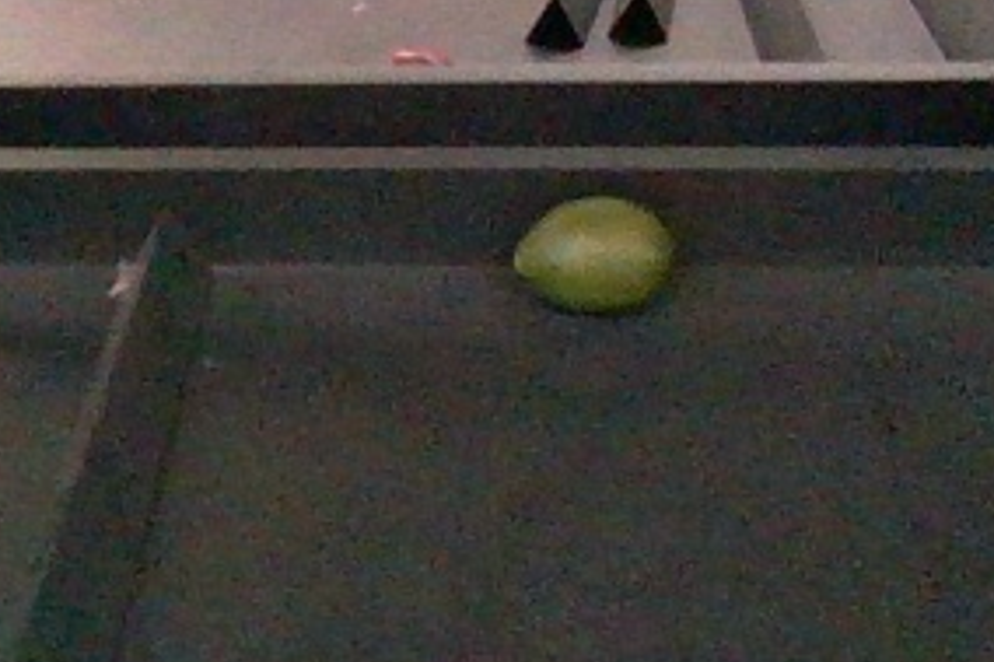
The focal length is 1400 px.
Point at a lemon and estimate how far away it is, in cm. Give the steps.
Pixel: (596, 253)
Endpoints: (516, 255), (670, 255)
Apparent size = 670 − 516 = 154 px
Real size ≈ 9.1 cm
Distance = focal length × real size ÷ apparent size = 1400 × 9.1 ÷ 154 = 82.7 cm
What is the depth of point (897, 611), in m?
0.63
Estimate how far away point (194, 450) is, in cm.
74.2
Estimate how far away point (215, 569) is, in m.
0.67
